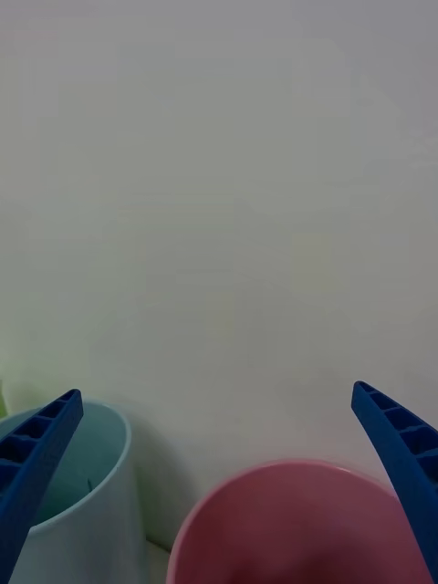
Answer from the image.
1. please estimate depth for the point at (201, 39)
9.5 in
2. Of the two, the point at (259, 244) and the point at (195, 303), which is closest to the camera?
The point at (259, 244)
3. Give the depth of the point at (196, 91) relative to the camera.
10.0 in
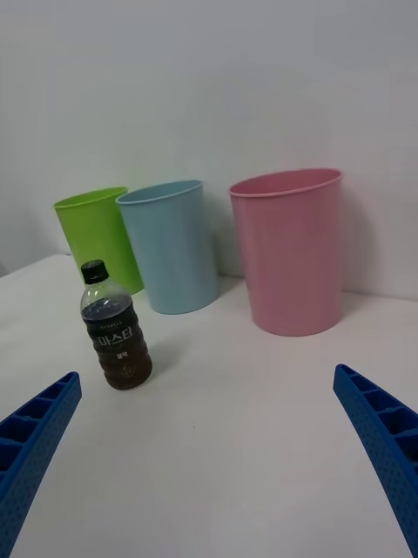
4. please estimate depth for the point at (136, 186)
32.0 in
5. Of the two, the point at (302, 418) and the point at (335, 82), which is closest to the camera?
The point at (302, 418)
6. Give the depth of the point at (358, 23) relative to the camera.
17.3 in
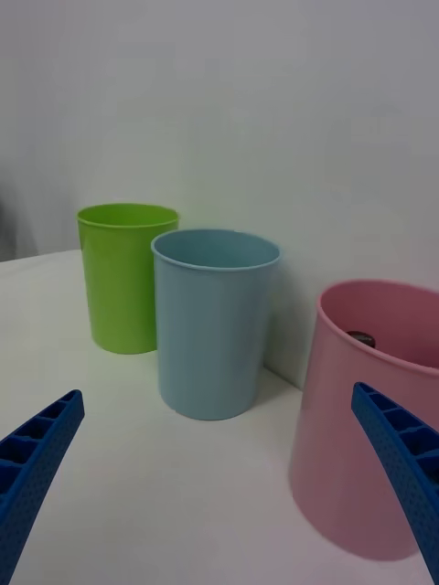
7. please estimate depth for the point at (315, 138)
17.1 in
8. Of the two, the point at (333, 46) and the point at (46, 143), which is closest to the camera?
The point at (333, 46)
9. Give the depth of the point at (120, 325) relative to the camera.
23.0 in
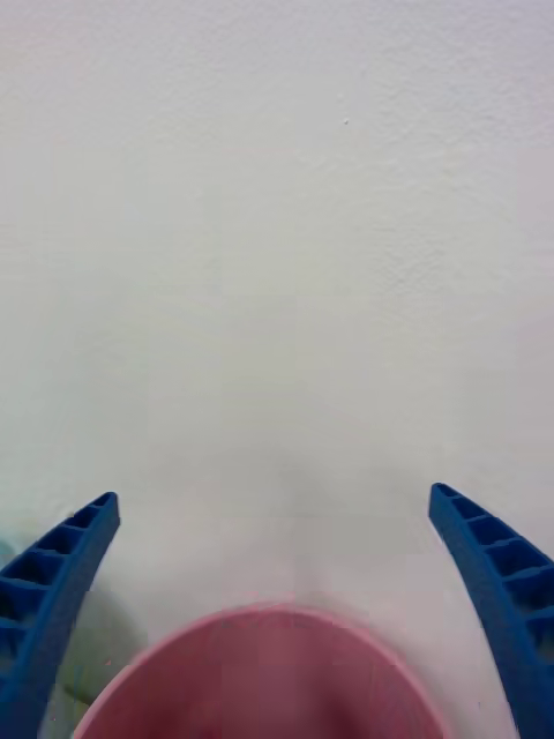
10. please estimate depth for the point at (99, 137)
8.5 in
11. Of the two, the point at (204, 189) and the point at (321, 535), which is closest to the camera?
The point at (204, 189)
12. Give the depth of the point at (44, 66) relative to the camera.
8.5 in
